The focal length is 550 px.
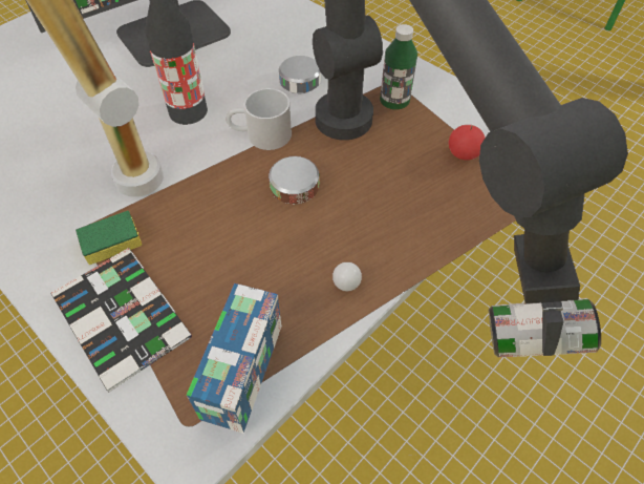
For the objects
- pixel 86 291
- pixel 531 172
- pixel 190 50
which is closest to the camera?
pixel 531 172

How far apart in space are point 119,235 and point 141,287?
0.09 m

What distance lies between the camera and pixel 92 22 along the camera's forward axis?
1.24 meters

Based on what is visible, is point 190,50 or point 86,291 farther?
point 190,50

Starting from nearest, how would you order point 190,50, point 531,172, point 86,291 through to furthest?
1. point 531,172
2. point 86,291
3. point 190,50

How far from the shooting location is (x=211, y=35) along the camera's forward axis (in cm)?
119.5

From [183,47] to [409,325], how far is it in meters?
0.91

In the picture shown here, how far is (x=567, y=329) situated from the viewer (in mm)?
666

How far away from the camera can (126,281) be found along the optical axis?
82.7cm

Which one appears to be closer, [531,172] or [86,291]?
[531,172]

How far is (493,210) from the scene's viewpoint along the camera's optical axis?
3.025 feet

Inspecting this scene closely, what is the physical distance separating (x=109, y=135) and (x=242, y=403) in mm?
466

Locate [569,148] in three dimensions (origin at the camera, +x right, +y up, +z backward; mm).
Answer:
(204, 77, -458)

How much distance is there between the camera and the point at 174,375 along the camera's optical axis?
753 mm

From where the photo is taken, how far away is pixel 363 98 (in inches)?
40.68

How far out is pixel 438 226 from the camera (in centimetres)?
90.3

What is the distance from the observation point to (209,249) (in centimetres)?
87.4

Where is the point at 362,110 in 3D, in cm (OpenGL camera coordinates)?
(7.4, 24.3, -101.3)

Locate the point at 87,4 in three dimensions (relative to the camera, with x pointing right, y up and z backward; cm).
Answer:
(-46.2, 46.6, -105.7)

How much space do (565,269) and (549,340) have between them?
0.298ft

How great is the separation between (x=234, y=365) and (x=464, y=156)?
1.806 ft

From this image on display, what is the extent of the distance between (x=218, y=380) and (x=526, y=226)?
384mm
